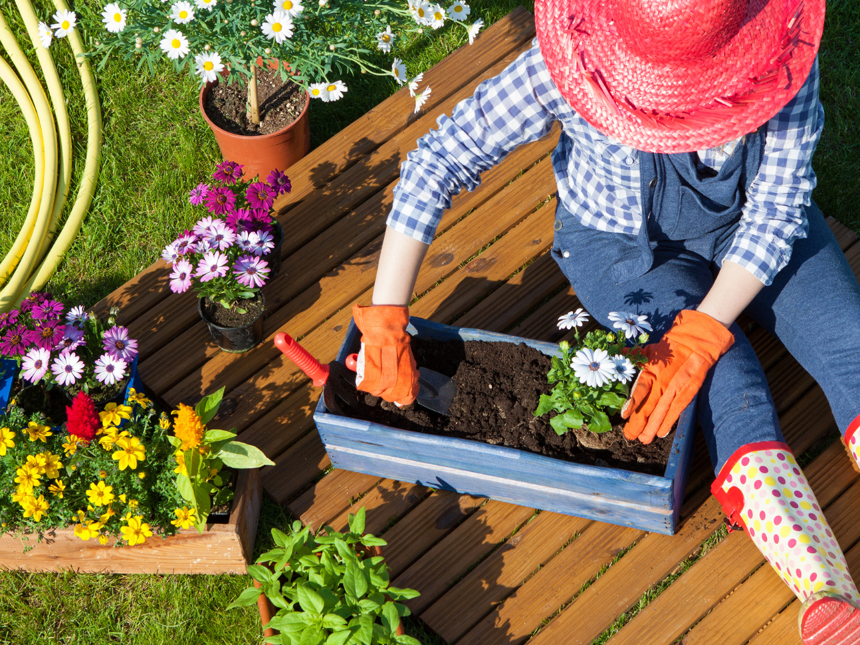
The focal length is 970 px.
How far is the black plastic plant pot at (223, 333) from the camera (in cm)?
309.6
